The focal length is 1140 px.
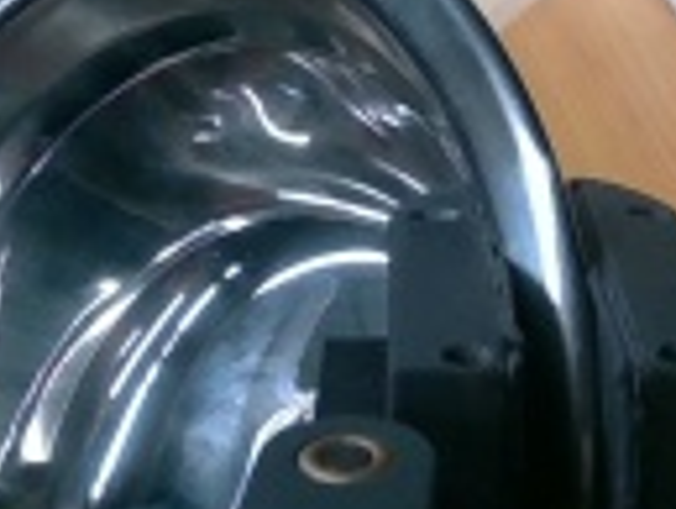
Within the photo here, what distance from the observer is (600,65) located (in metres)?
0.22

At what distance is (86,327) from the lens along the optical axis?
0.17 metres

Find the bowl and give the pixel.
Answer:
(112, 369)

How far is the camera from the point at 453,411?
7.3 cm

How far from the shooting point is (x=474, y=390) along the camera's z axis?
0.237 feet
